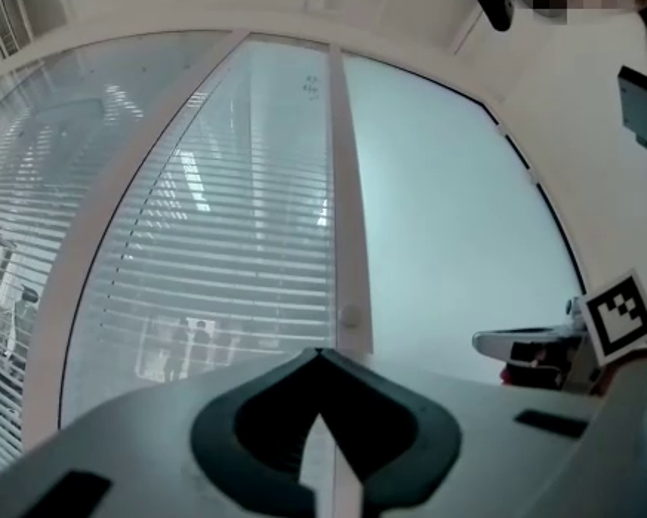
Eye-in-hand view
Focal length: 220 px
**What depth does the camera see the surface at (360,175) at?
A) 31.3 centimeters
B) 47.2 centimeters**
B) 47.2 centimeters

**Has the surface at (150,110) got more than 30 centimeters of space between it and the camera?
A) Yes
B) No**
A) Yes

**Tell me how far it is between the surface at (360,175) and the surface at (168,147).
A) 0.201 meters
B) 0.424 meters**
B) 0.424 meters

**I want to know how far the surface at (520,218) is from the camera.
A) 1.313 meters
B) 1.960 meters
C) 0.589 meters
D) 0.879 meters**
C) 0.589 meters

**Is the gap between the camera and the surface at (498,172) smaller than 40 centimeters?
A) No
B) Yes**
A) No

